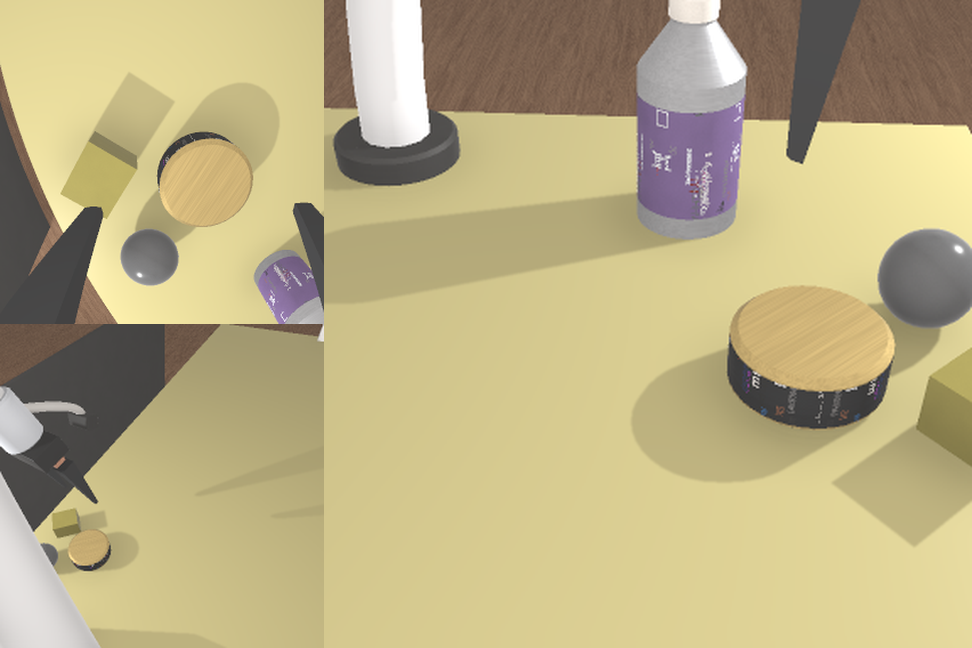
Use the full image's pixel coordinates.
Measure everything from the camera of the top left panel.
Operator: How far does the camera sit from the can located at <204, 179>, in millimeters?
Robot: ~236 mm
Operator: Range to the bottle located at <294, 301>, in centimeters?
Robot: ~24 cm
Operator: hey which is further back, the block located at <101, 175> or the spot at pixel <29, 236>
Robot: the spot at pixel <29, 236>
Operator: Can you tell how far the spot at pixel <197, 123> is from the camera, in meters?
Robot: ~0.26 m
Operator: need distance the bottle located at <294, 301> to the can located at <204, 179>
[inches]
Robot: ~6 in
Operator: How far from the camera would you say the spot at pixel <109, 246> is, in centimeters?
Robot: ~29 cm
